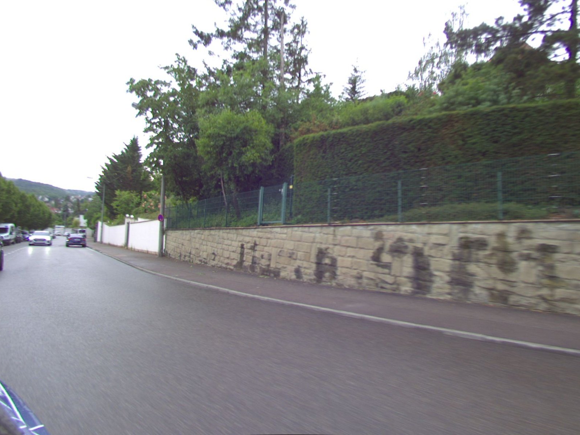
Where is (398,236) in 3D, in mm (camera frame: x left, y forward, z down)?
(-2664, 8824, 445)

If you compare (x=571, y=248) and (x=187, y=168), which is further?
(x=187, y=168)

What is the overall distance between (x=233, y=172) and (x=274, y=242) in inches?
149

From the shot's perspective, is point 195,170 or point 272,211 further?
point 195,170

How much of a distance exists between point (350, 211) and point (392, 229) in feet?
5.70

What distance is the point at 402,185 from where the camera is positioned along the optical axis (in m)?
9.47

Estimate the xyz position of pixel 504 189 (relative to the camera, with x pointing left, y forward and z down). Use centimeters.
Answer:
(-455, 761, -59)

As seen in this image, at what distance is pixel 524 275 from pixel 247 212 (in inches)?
430

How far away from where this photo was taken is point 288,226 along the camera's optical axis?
11505mm

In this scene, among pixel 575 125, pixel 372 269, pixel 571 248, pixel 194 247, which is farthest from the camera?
pixel 194 247

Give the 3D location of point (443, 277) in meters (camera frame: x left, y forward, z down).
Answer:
(-3.44, 8.11, 1.31)

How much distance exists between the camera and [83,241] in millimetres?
38843

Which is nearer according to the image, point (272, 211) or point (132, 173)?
point (272, 211)

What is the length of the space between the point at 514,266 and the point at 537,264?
0.39 meters

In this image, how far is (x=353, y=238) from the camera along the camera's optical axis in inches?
381

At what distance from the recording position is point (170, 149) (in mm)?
19331

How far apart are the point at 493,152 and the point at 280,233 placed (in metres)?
6.36

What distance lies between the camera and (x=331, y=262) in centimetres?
1010

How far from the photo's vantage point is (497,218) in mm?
7821

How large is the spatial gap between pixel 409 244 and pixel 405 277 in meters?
0.77

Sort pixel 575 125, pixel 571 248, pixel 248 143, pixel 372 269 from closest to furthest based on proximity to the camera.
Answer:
pixel 571 248
pixel 575 125
pixel 372 269
pixel 248 143

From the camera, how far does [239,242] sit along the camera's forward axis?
44.4 ft

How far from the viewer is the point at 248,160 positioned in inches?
521
